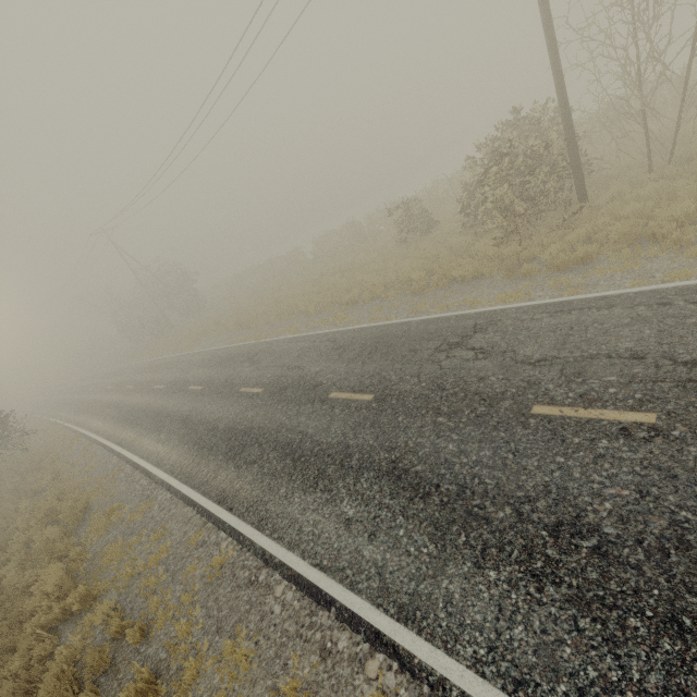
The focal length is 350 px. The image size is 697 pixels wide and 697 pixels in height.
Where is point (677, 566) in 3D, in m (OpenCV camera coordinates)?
(3.14, 2.08, 3.32)

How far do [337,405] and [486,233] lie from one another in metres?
9.89

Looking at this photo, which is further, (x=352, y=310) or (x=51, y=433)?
(x=51, y=433)

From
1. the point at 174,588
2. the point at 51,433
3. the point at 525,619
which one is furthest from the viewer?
the point at 51,433

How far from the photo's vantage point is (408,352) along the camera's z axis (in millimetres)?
9109

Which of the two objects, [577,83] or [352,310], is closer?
[352,310]

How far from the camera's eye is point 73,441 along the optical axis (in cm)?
1916

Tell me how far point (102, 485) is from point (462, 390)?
13047 mm

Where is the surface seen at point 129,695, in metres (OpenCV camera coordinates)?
(-3.11, 4.91, 4.94)

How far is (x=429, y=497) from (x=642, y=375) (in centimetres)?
363

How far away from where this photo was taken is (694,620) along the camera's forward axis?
3010 mm

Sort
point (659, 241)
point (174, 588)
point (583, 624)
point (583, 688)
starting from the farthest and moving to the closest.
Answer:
point (659, 241) > point (174, 588) > point (583, 624) > point (583, 688)

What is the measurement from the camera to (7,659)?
7168mm

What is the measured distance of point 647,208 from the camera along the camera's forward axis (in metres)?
9.52

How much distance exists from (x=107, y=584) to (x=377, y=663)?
6850 millimetres

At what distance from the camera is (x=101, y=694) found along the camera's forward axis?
5531 mm

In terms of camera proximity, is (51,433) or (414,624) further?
(51,433)

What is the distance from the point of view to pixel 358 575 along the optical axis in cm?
487

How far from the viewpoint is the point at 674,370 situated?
4973mm

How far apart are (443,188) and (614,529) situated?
73.4ft

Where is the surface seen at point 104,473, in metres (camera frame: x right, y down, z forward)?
(-9.41, 4.80, 13.41)

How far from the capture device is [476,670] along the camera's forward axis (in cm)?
348

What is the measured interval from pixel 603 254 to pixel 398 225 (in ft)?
37.0
